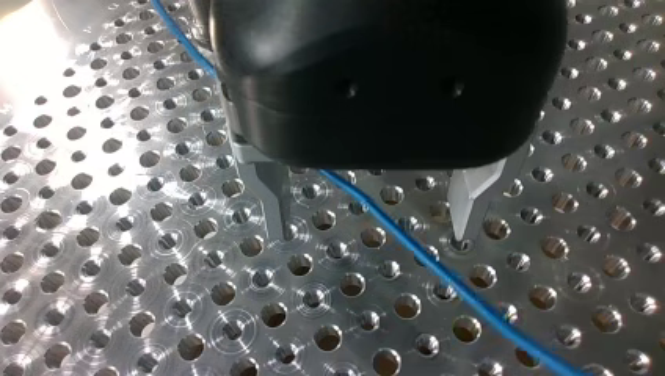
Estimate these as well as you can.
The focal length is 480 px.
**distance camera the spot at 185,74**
~22.9 cm.

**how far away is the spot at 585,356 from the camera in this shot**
~14.9 cm.

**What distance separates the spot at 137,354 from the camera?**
~15.8 cm.

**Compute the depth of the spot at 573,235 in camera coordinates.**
~17.2 cm.

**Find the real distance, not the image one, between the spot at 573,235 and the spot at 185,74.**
~18.2 cm.

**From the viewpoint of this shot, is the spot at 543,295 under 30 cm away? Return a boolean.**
True

